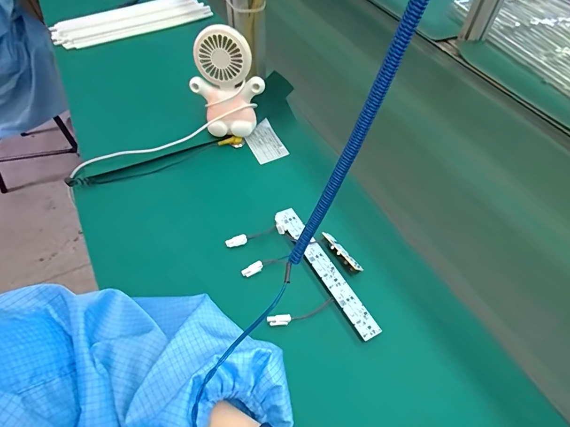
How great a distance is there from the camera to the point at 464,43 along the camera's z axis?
0.79 meters

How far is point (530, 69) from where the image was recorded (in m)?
0.73

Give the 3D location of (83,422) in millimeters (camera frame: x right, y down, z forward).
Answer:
(-154, 160, 274)

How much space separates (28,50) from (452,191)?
131.5cm

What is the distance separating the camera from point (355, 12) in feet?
2.88

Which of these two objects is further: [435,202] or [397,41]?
[435,202]

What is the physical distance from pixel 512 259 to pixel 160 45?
2.794 feet

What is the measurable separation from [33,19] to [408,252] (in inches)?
52.82

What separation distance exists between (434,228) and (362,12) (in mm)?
639

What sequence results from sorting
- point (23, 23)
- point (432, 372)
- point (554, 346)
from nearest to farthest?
point (554, 346)
point (432, 372)
point (23, 23)

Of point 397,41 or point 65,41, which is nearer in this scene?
point 397,41

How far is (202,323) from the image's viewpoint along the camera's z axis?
346mm

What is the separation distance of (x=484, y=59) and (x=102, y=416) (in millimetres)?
886

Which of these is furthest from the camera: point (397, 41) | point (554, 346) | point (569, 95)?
point (569, 95)

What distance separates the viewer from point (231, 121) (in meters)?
0.55

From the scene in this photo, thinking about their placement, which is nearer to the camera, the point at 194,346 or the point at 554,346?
the point at 194,346

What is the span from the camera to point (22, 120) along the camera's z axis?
130.8 cm

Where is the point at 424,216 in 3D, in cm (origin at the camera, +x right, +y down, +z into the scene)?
(20.2, 0.4, 52.1)

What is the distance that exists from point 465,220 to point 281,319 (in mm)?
303

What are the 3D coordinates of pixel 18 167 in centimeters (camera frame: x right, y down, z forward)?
(-115.2, -20.0, 155.0)

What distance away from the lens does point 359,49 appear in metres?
0.89

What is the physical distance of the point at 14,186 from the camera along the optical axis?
158.2 centimetres

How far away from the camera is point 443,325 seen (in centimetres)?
49.1
